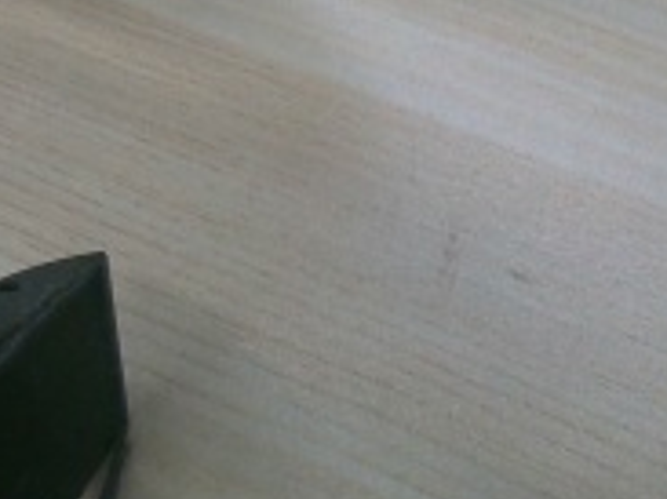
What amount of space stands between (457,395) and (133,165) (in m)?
0.058

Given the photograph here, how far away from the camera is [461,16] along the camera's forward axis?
126 mm

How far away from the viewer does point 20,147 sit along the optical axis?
0.124m

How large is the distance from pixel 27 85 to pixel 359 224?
0.058 meters

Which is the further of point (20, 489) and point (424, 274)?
point (424, 274)

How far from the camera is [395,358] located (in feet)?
0.338

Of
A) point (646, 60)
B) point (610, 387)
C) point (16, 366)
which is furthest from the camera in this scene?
point (646, 60)

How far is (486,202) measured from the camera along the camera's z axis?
0.364 ft

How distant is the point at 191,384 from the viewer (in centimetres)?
10.5

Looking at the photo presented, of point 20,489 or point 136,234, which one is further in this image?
point 136,234

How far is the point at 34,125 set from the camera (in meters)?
0.126

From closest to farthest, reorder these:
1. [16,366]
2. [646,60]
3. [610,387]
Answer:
[16,366]
[610,387]
[646,60]

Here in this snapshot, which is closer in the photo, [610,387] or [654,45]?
[610,387]

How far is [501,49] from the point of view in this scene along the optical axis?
0.401 ft

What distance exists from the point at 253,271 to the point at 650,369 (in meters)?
0.054

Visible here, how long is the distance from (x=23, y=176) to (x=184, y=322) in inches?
1.37

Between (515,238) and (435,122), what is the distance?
22mm

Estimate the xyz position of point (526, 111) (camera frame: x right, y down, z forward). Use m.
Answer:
(0.029, -0.021, 0.117)

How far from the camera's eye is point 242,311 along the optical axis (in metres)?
0.109

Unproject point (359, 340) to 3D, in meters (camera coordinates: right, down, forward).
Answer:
(0.004, 0.012, 0.105)

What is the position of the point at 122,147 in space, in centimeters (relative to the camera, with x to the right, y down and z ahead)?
(-3.1, -1.5, 12.2)

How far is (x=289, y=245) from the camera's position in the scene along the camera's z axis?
112mm

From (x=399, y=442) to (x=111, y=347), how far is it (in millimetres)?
37
